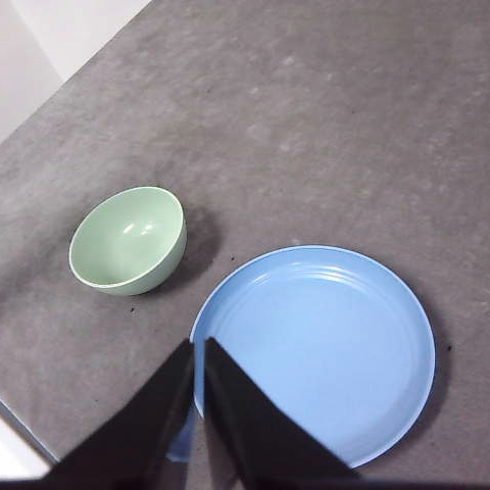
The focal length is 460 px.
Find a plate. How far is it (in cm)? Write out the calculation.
Location: (326, 329)
Opposite edges: (202, 306), (429, 386)
Apparent size = √((429 - 202)² + (386 - 306)²) = 241 px
True size ≈ 19.5 cm
Depth = focal length · true size / apparent size = 460 · 19.5 / 241 = 37.2 cm
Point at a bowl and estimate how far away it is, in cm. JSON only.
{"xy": [129, 244], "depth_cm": 55.6}
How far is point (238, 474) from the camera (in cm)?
7.6
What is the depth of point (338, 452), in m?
0.341
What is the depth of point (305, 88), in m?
0.613
